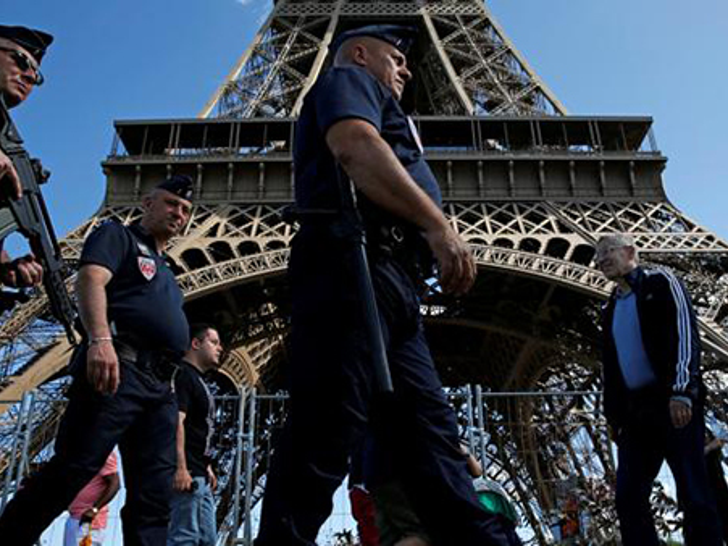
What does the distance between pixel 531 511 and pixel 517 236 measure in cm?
1071

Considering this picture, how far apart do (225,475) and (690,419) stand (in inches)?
427

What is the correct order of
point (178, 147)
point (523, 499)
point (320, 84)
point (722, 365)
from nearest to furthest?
point (320, 84)
point (722, 365)
point (178, 147)
point (523, 499)

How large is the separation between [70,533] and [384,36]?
406 centimetres

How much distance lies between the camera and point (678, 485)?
11.4 ft

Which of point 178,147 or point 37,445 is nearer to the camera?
point 37,445

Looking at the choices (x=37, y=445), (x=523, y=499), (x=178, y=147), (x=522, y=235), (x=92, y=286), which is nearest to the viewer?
(x=92, y=286)

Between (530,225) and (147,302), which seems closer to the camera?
(147,302)

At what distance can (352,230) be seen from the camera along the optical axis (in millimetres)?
1982

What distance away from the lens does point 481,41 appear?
2291 cm

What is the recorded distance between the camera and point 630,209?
651 inches

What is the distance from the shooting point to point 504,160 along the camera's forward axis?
1701cm

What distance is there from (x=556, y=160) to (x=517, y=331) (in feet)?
13.0

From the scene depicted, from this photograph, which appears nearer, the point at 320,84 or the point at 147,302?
the point at 320,84

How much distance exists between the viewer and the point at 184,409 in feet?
15.5

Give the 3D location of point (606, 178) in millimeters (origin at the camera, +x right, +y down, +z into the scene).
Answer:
(5448, -2125, 17103)

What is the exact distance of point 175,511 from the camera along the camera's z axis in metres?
4.96

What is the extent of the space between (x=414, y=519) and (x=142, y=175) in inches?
602

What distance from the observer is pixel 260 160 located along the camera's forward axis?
55.5 feet

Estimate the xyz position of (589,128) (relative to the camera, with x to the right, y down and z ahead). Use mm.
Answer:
(5436, -3476, 18290)

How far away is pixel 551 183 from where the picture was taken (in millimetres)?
17044

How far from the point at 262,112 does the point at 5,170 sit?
1784 centimetres

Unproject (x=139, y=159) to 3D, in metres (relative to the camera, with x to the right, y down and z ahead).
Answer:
(-4.98, -2.53, 17.07)
